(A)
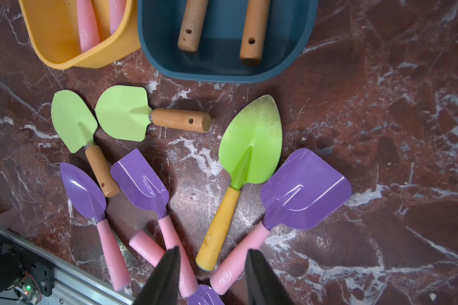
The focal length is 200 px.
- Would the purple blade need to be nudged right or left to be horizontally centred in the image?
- Right.
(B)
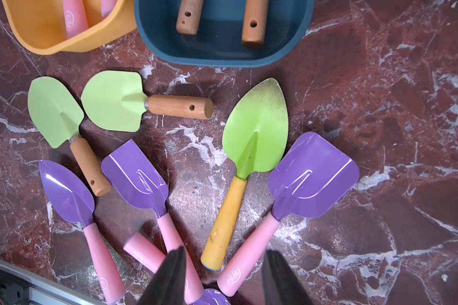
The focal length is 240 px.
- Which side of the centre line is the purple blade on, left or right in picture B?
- Right.
